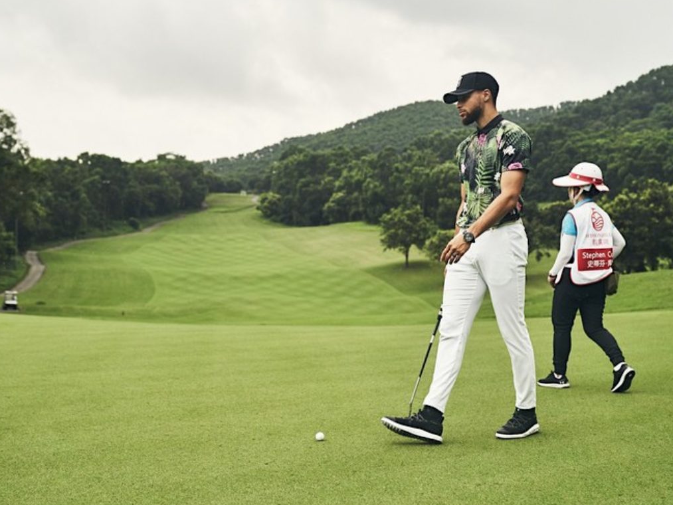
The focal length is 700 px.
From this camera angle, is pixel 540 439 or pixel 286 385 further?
pixel 286 385

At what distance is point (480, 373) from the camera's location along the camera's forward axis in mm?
8248

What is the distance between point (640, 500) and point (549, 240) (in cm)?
6327

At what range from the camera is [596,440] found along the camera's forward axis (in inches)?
194

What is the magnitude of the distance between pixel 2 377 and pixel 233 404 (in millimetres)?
3098

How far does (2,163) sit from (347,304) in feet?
92.4

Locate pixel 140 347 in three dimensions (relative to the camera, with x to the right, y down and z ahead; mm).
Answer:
(-3112, 1504, 11101)

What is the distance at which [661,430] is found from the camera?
5.14m

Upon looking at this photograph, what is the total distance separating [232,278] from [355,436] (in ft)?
196

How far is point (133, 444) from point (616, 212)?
5562 cm

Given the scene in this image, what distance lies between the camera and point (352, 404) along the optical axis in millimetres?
6426

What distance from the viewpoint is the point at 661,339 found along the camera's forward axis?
10.9 m

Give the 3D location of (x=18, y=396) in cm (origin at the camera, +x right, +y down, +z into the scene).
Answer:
(-303, 137, 663)

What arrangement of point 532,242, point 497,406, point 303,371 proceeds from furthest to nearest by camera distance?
point 532,242 > point 303,371 > point 497,406

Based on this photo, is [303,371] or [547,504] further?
[303,371]

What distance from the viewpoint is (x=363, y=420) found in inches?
227

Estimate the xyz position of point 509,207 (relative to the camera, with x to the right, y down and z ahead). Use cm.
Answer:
(126, -33, 515)

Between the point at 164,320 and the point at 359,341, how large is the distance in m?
29.0

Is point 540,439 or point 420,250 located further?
point 420,250

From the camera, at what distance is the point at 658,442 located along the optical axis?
4783mm

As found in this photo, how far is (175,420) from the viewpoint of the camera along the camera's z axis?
5681 millimetres

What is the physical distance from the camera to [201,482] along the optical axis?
4.00m

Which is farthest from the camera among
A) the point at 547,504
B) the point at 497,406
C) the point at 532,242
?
the point at 532,242
